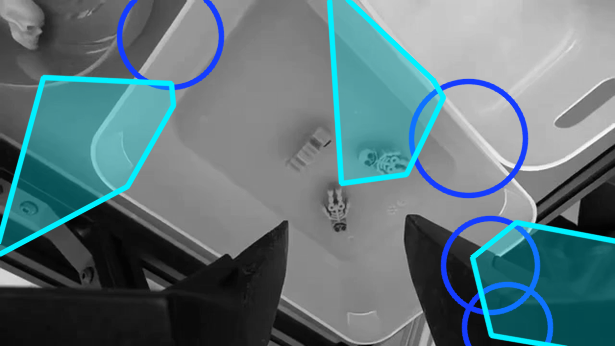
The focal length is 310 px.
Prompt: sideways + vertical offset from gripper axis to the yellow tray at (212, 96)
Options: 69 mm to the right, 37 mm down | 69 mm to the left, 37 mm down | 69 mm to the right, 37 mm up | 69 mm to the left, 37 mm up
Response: 69 mm to the left, 37 mm up

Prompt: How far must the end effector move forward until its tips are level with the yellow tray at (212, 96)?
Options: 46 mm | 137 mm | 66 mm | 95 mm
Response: 95 mm

